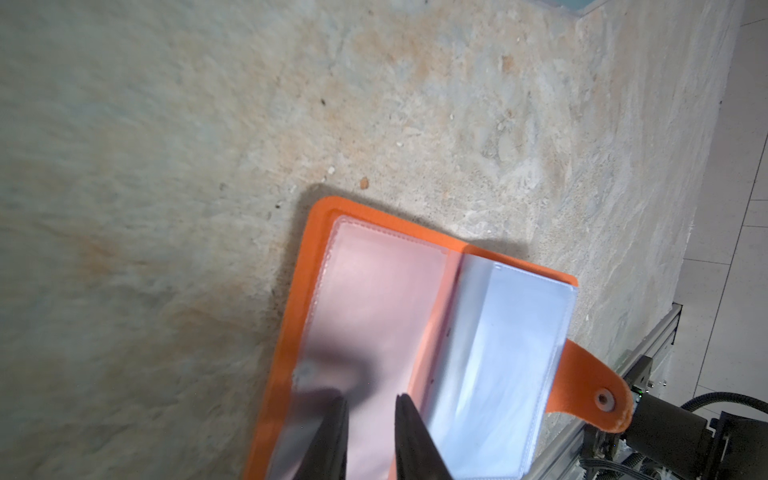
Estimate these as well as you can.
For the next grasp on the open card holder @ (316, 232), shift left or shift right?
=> It's left for the open card holder @ (316, 232).
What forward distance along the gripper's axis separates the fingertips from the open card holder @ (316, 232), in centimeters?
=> 1.1 centimeters forward.
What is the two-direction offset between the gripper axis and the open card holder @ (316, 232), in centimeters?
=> The gripper should go 1.5 centimeters left and 5.9 centimeters up.
